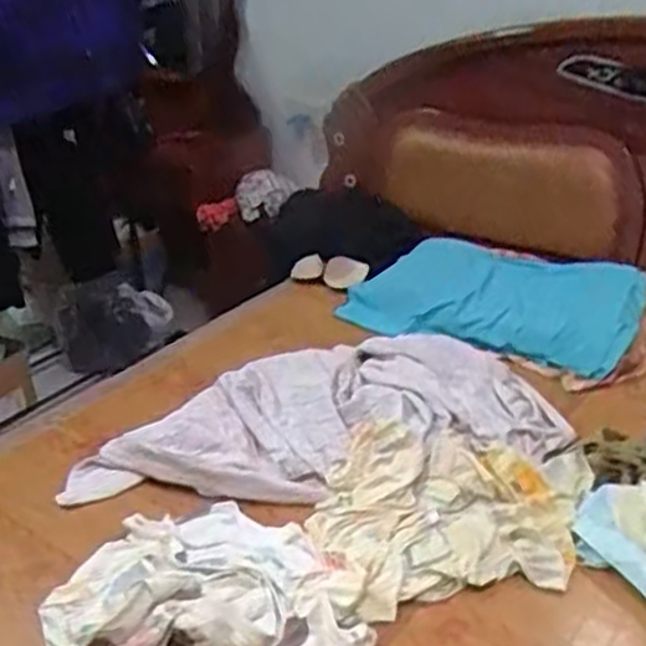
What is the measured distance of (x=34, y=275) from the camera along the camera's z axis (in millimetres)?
2453

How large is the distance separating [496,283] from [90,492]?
3.539 feet

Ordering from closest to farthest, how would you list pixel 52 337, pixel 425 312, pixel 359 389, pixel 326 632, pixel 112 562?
pixel 326 632
pixel 112 562
pixel 359 389
pixel 425 312
pixel 52 337

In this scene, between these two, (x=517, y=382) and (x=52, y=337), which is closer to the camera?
(x=517, y=382)

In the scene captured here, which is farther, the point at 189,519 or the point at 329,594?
the point at 189,519

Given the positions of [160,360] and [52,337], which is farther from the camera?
[52,337]

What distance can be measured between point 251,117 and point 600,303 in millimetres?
1268

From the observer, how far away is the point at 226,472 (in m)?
1.48

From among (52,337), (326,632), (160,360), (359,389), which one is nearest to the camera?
(326,632)

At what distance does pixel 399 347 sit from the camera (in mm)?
1739

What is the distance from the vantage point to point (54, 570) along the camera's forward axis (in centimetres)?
134.2

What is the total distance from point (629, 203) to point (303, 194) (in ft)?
3.23

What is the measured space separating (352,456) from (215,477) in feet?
0.81

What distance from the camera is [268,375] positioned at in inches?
65.66

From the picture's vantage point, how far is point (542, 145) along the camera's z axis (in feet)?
7.56

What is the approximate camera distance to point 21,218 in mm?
2013

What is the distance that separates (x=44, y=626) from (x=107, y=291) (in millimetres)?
1386

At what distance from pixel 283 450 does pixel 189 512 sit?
0.21m

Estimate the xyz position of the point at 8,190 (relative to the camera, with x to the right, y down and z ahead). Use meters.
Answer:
(-0.755, -0.317, 1.971)

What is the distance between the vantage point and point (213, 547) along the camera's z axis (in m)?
1.33

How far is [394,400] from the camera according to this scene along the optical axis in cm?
156.1

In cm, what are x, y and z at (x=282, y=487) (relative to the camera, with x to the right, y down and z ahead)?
(-7.2, 29.2, 147.0)

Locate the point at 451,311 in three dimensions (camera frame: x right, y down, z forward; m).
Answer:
(0.311, -0.028, 2.024)
